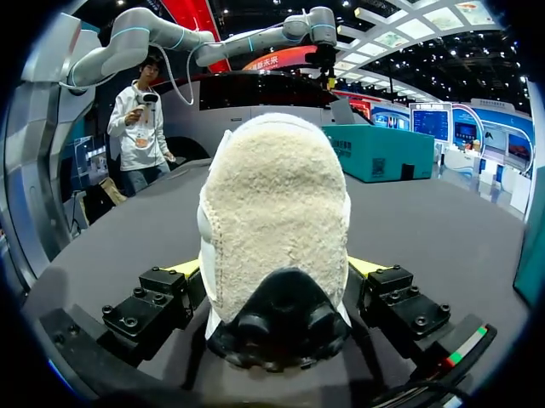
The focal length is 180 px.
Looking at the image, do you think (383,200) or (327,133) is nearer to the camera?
(383,200)

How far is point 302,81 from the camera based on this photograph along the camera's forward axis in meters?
2.29

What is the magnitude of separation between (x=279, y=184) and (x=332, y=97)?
2.95 meters

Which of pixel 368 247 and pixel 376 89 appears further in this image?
pixel 376 89

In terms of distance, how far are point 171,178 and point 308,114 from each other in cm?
239.7

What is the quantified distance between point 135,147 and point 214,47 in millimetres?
828

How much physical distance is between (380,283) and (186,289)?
0.301 ft

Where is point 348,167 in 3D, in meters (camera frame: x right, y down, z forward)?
(0.202, -0.078, 0.474)

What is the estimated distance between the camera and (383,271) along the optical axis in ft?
0.24

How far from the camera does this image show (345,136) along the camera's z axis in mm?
469

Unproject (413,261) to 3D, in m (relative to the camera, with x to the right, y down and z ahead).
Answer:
(0.142, 0.069, 0.138)

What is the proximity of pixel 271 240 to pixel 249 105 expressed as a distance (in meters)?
2.64

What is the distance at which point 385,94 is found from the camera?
5.28 meters

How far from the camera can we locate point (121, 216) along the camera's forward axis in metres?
0.26

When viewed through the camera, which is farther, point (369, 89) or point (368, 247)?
point (369, 89)

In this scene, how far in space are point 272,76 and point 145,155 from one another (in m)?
2.10

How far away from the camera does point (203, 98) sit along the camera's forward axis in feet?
7.15

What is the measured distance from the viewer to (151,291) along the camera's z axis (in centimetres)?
6.0

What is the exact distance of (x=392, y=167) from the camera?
0.39 meters

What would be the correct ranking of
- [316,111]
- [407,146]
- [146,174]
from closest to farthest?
[407,146] → [146,174] → [316,111]

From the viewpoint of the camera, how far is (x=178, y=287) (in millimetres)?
67

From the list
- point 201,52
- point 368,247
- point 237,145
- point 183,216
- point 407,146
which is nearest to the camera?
point 237,145

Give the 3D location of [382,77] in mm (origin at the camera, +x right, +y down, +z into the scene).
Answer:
(4145, -4604, 5015)
